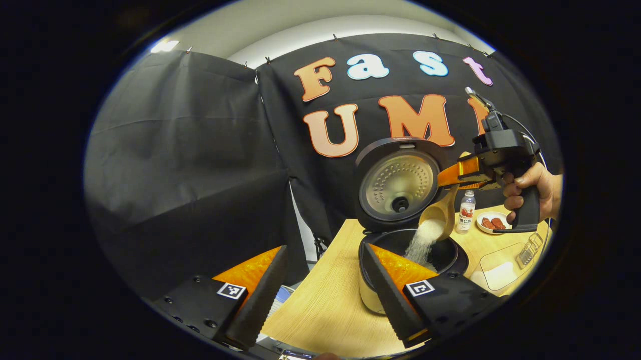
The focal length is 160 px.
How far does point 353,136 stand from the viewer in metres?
0.763

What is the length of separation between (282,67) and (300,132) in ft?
2.011

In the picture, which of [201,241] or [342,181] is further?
[342,181]

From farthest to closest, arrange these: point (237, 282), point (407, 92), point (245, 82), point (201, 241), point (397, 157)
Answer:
point (245, 82), point (407, 92), point (201, 241), point (397, 157), point (237, 282)

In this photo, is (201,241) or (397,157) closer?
(397,157)

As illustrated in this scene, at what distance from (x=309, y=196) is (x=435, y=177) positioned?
2.726ft

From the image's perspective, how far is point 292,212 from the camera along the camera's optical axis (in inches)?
40.79

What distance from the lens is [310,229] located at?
111.6 cm

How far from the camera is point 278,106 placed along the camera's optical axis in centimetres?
92.3

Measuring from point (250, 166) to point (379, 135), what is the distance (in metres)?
0.669

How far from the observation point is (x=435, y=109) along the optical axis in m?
0.533

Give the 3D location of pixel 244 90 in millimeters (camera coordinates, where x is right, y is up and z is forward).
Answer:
(-500, 694, 802)

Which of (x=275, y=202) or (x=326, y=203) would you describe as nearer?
(x=275, y=202)

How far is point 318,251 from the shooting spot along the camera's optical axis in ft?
3.798

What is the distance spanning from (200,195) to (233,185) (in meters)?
0.178

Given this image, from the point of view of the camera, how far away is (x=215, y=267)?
47.8 centimetres

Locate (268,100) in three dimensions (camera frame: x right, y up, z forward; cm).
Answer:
(-35.7, 64.7, 92.7)

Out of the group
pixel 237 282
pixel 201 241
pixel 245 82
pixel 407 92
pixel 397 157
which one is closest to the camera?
pixel 237 282

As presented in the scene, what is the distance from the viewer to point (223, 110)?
0.643 meters

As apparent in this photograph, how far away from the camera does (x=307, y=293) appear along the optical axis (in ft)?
1.082

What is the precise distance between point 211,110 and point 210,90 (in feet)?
0.536

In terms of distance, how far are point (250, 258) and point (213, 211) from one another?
1.077ft

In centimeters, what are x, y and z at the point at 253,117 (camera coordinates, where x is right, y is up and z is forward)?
(-40.7, 45.1, 84.2)
